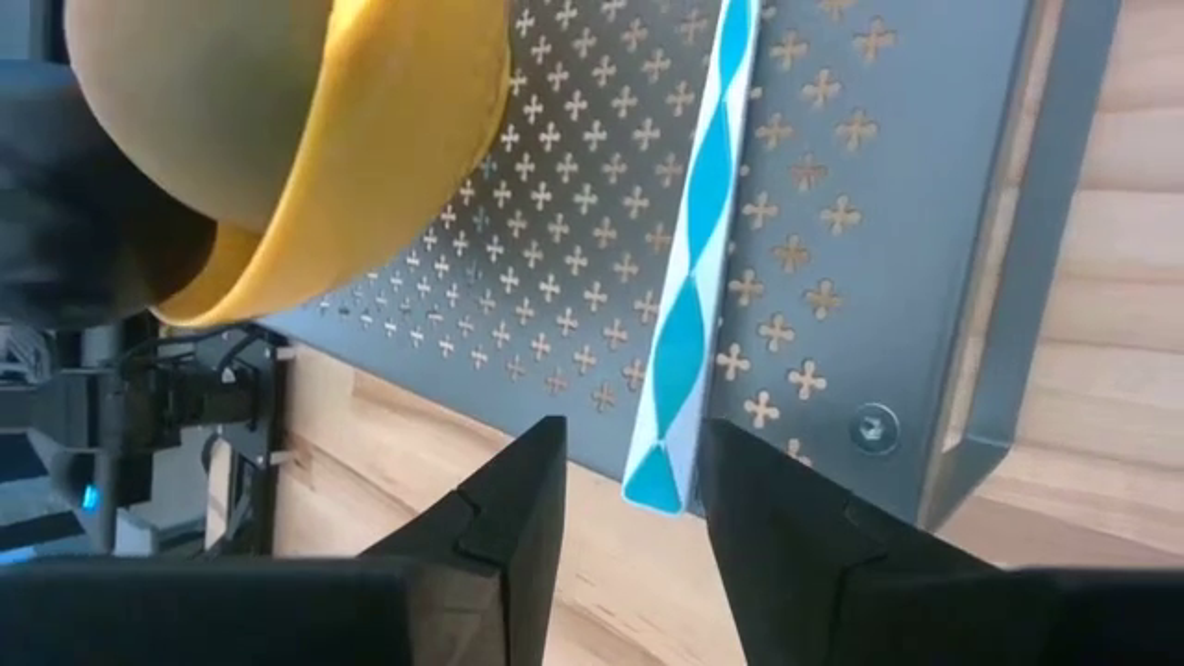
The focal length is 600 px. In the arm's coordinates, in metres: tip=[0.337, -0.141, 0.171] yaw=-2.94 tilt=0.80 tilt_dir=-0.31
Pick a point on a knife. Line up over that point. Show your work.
Knife: at (702, 261)
Spot straight below the gripper: (692, 429)
Gap right in the picture ≈ 0.001 m
Gap up in the picture ≈ 0.034 m
Picture right, in the arm's axes = (cos(yaw), sin(yaw)) = (cos(-2.94), sin(-2.94)) = (-0.980, -0.200)
Picture up, in the arm's axes = (-sin(yaw), cos(yaw)) = (0.200, -0.980)
Move = gap right * picture right + gap up * picture up = 0.001 * (-0.980, -0.200) + 0.034 * (0.200, -0.980) = (0.006, -0.034) m
Goal = tip + move = (0.337, -0.141) + (0.006, -0.034) = (0.343, -0.175) m
Distance to move = sqrt(0.006^2 + (-0.034)^2) = 0.035 m
Lined up before the move (within 0.02 m)? 0.035 >= 0.02, so no
